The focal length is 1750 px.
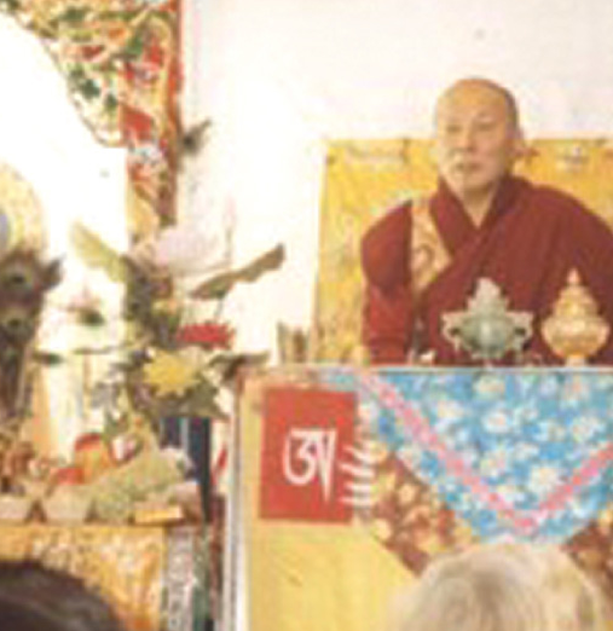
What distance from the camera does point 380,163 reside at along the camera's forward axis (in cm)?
509

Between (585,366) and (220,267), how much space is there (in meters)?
1.21

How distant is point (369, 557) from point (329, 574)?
0.31 feet

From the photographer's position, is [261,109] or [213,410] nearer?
[213,410]

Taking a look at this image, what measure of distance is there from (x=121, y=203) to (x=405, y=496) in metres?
1.57

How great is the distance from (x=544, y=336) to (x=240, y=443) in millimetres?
913

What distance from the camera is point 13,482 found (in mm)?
4320

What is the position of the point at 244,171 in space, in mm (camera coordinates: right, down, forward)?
(-179, -419, 5108)

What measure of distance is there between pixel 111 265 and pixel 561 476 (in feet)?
4.38

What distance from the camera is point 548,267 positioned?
484 cm

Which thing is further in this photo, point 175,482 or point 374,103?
point 374,103

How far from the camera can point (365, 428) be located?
3794mm

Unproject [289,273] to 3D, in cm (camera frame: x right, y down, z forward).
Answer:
(-5, -12, 506)

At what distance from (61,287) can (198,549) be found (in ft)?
4.25

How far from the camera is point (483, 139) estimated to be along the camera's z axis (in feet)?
16.2

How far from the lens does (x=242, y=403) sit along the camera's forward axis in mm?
3860

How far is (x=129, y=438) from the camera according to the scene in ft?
14.5

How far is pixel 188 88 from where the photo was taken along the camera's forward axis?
5.14 meters

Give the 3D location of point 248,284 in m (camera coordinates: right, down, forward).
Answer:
(-0.17, -0.09, 5.02)

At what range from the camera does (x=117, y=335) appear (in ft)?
16.1

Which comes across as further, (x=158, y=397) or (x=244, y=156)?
(x=244, y=156)
